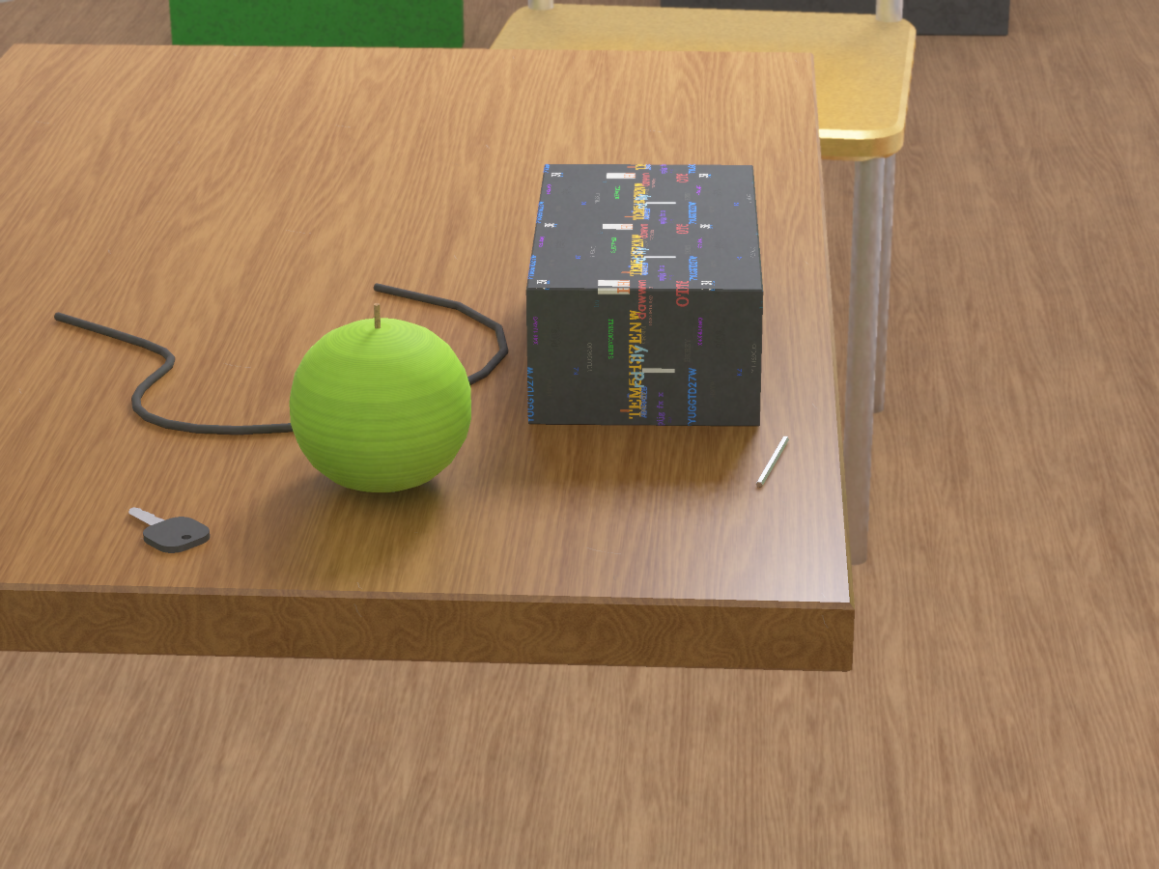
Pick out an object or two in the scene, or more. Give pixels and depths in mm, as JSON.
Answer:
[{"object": "key", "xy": [170, 531], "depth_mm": 1029}]

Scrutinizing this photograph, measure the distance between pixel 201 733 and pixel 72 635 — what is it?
1368 mm

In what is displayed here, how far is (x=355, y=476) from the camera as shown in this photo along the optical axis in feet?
3.415

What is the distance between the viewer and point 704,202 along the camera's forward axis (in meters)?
1.197

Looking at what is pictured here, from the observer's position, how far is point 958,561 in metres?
2.646

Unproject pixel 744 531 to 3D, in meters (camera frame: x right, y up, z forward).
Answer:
(0.065, -0.039, 1.033)

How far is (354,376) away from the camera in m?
1.028

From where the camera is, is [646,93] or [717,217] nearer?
[717,217]

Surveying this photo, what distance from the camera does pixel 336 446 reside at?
1.033m

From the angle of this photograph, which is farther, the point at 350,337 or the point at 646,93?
the point at 646,93

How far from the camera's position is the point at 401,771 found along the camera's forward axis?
2.287 m

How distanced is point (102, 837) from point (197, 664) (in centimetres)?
29.6

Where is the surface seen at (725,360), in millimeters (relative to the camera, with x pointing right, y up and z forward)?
(63, 32, 1111)

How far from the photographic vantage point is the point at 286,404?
114.9cm

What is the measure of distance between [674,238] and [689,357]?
2.76 inches

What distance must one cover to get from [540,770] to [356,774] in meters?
0.161

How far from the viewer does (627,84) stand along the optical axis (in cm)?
158.2
